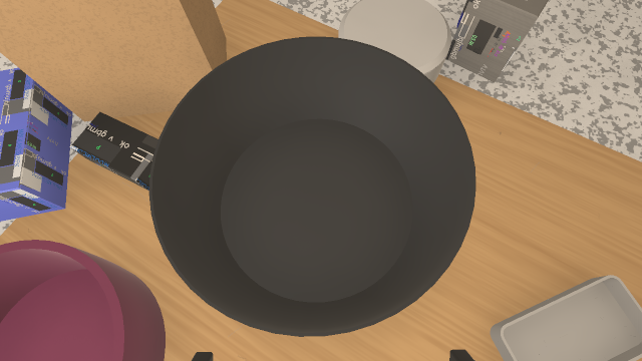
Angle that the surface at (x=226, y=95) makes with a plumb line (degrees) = 10
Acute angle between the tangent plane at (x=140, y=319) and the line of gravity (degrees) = 3
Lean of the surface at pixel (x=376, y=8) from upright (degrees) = 90
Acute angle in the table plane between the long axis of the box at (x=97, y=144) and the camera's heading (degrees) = 59
